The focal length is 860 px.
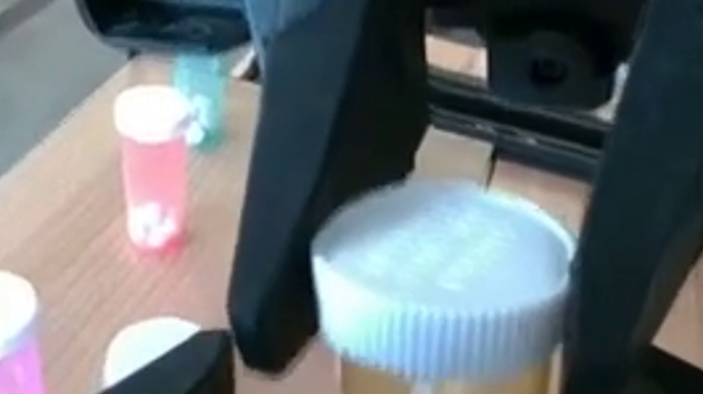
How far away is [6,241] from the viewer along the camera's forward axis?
0.335 m

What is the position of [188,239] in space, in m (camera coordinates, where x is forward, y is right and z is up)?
(0.347, -0.066, -0.017)

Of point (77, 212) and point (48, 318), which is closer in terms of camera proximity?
point (48, 318)

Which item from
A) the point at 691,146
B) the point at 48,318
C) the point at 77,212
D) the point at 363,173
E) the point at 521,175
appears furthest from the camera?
the point at 521,175

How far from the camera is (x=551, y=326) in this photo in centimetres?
9.5

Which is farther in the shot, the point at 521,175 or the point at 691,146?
the point at 521,175

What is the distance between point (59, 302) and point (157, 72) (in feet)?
0.574

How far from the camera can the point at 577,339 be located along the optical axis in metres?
0.095

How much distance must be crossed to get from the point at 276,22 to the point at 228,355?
0.147 ft

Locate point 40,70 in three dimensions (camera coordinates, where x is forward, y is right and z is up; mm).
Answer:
(2348, -848, 345)

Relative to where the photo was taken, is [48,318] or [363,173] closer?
[363,173]

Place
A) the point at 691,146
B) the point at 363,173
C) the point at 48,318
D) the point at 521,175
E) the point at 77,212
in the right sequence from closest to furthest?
1. the point at 691,146
2. the point at 363,173
3. the point at 48,318
4. the point at 77,212
5. the point at 521,175

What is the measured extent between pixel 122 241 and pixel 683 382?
281 millimetres

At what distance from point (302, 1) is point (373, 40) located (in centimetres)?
1.1

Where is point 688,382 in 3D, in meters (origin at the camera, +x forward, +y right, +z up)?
(0.089, 0.035, -0.019)

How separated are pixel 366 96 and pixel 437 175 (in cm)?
29.1

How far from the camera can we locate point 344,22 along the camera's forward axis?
0.358 feet

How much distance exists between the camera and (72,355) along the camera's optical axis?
29.1 cm

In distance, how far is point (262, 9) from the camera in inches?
4.63

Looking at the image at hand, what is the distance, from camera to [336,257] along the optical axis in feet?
0.329

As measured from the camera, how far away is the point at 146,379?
0.088 meters

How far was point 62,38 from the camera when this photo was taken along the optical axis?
251.1 cm

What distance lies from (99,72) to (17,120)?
31.2 cm
